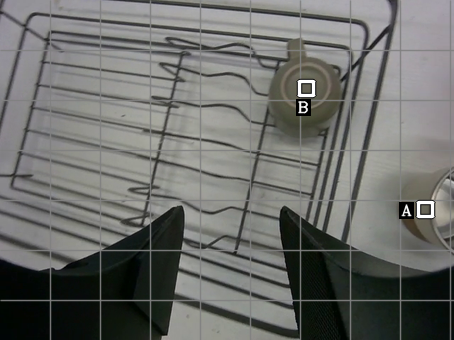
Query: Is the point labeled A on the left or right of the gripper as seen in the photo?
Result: right
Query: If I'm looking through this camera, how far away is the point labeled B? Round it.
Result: 22 centimetres
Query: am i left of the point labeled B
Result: yes
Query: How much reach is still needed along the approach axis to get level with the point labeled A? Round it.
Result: 3 centimetres
